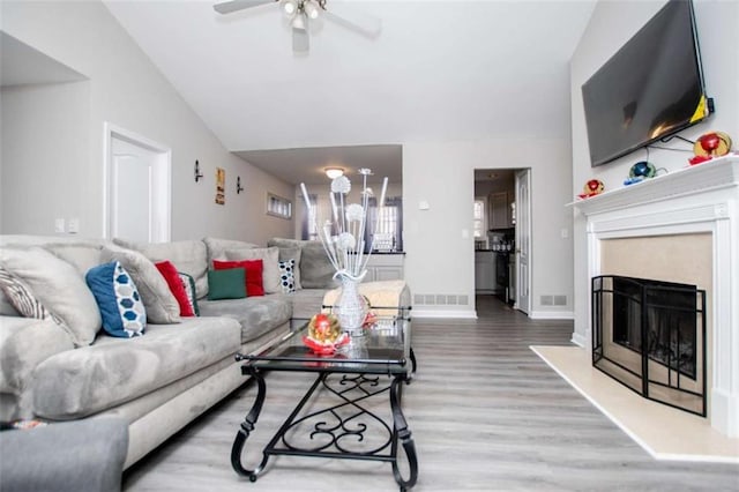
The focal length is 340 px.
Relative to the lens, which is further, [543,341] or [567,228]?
[567,228]

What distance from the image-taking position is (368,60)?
11.8 ft

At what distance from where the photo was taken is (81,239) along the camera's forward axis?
2.01m

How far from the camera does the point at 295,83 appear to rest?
387 centimetres

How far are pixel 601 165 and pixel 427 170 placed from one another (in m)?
2.25

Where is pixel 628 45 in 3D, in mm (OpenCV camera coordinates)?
(1811, -1399, 2400)

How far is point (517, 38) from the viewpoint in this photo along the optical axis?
3318 millimetres

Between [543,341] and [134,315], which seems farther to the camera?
[543,341]

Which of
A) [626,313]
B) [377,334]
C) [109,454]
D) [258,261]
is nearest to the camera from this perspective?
[109,454]

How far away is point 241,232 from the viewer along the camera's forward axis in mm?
5391

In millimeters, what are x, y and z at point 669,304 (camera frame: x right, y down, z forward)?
(1848, 360, 2119)

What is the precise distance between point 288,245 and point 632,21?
3.64 m

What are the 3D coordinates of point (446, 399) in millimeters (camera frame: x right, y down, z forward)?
(462, 920, 2066)

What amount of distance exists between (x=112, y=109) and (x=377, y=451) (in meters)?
3.53

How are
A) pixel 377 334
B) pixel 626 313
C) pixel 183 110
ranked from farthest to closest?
pixel 183 110
pixel 626 313
pixel 377 334

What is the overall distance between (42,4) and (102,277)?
7.64 feet

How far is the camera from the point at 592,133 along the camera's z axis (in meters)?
2.87

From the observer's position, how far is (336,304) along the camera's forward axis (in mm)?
1925

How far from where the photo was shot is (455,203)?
4.75 meters

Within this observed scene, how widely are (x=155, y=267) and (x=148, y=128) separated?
2.19m

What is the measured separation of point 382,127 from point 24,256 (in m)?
3.80

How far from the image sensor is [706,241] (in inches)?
71.6
